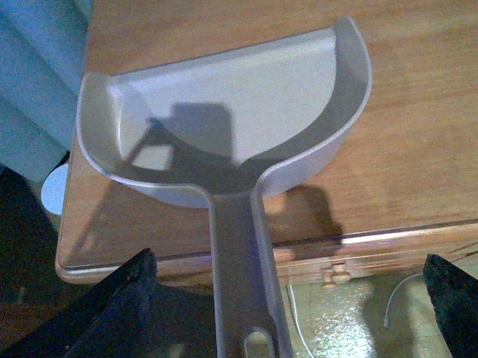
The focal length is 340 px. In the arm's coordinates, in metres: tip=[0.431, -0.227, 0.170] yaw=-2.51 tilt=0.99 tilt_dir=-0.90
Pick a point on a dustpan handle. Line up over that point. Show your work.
Dustpan handle: at (244, 306)
Spot straight below the gripper: (283, 296)
Gap right in the image ≈ -0.018 m
Gap up in the image ≈ -0.004 m
Image right, in the arm's axes = (cos(yaw), sin(yaw)) = (cos(-2.51), sin(-2.51)) = (-0.807, -0.590)
Image up, in the arm's axes = (-sin(yaw), cos(yaw)) = (0.590, -0.807)
Move = gap right × image right + gap up × image up = -0.018 × (-0.807, -0.590) + (-0.004) × (0.590, -0.807) = (0.012, 0.014) m
New position = tip + move = (0.431, -0.227) + (0.012, 0.014) = (0.443, -0.213) m
Distance to move = √(0.012² + 0.014²) = 0.018 m
Lined up to begin with (within 0.02 m)? 0.018 < 0.02, so yes
